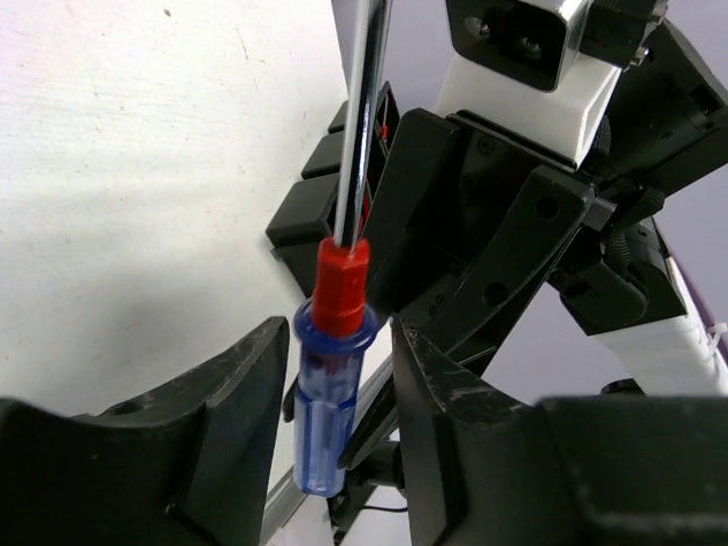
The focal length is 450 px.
* **camera range to pixel (52, 263):** 29.1 centimetres
* **viewer distance to pixel (453, 270):** 19.2 centimetres
* **foreground pick, pixel (370, 530) vs pixel (21, 68):** Pixel (21, 68)
* **depth reading for pixel (29, 328):** 27.4 centimetres
* **front-most of pixel (642, 362), pixel (307, 78):** Pixel (642, 362)
* **pixel (307, 78)–pixel (21, 68) distance:** 40.3 centimetres
